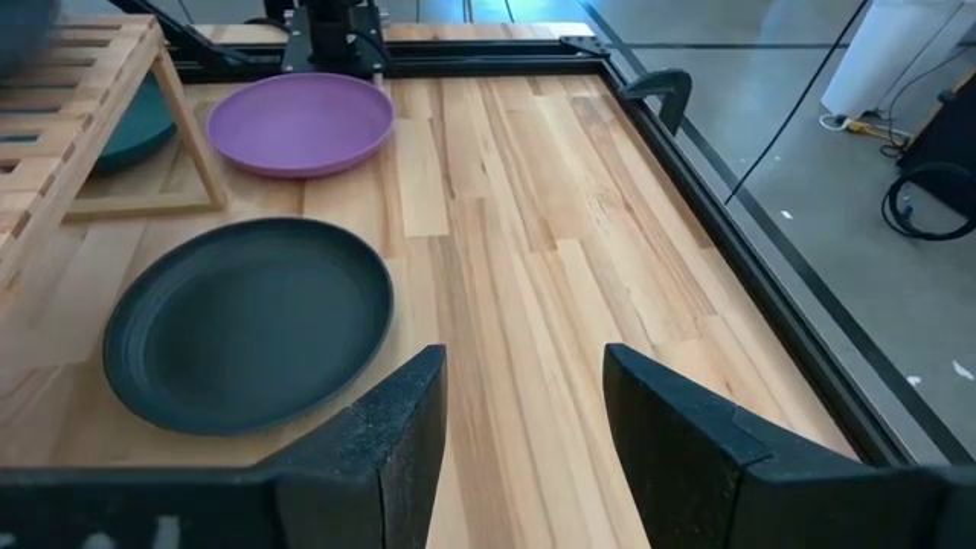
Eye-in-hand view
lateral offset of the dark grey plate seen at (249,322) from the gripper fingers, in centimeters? left 19.1
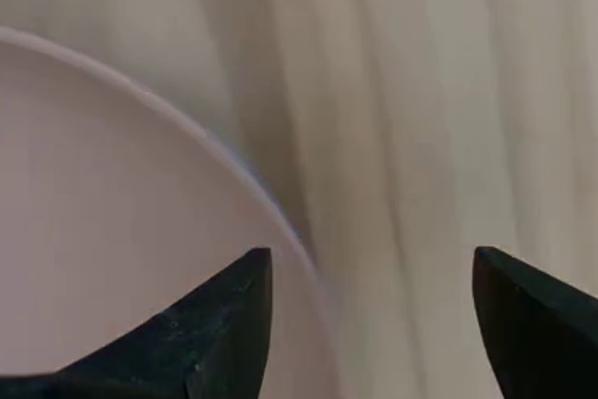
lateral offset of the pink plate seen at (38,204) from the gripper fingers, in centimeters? left 9.5
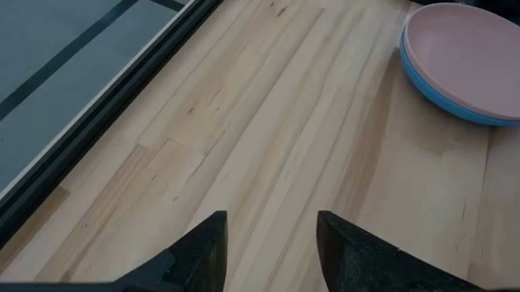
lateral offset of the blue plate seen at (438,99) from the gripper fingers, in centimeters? right 20.1
